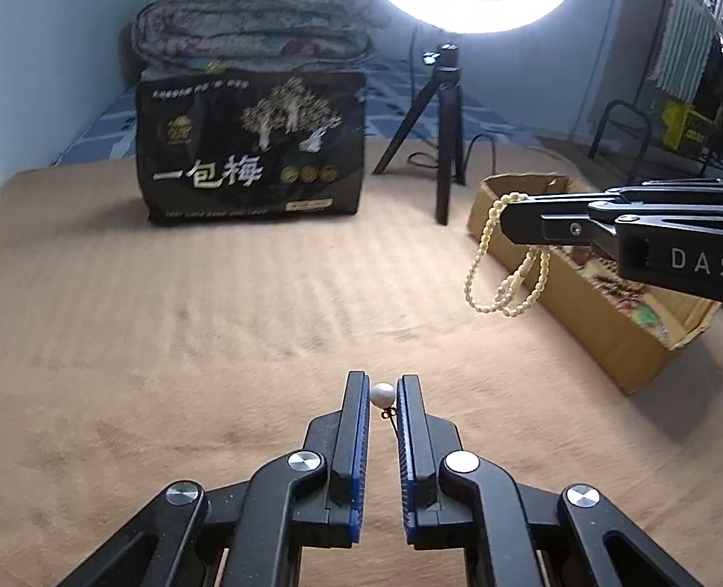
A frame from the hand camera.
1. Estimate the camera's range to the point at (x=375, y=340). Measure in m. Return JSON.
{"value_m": 0.29}
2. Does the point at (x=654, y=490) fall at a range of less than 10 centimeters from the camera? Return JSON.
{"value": false}
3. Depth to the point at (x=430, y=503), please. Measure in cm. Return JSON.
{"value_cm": 7}
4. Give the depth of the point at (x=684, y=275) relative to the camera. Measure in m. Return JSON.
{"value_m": 0.08}
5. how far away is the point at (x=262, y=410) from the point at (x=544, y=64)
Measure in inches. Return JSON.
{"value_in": 84}
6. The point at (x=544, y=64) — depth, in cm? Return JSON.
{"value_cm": 163}
